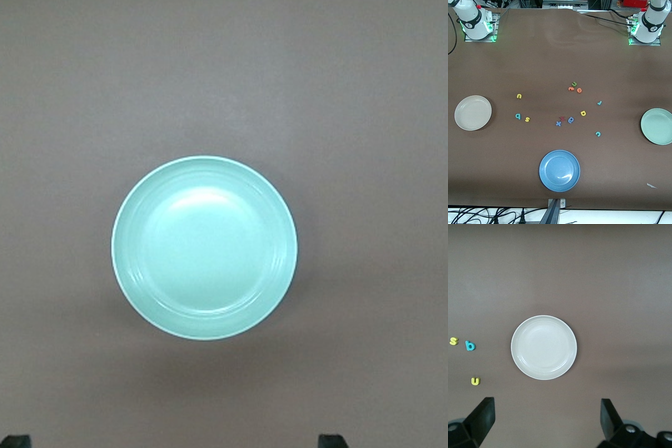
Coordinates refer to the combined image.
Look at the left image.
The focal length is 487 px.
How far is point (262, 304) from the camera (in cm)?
53.1
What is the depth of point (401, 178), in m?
0.531
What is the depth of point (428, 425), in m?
0.569
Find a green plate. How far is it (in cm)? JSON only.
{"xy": [204, 248], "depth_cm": 53.3}
